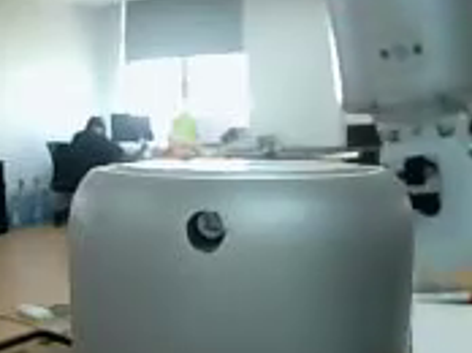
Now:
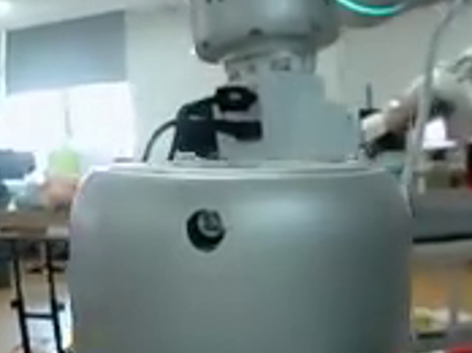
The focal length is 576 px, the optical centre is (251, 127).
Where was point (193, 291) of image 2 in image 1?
moved
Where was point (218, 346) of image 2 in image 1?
moved
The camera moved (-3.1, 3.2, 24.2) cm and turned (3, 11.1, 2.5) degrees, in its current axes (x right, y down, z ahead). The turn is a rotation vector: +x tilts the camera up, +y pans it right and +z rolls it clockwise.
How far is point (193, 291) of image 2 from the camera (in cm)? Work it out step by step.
Same point in image 1: it moved, so can't triangulate
Depth ≈ 7.5 cm
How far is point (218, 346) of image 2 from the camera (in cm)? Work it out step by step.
Same point in image 1: it moved, so can't triangulate
Depth ≈ 7.4 cm
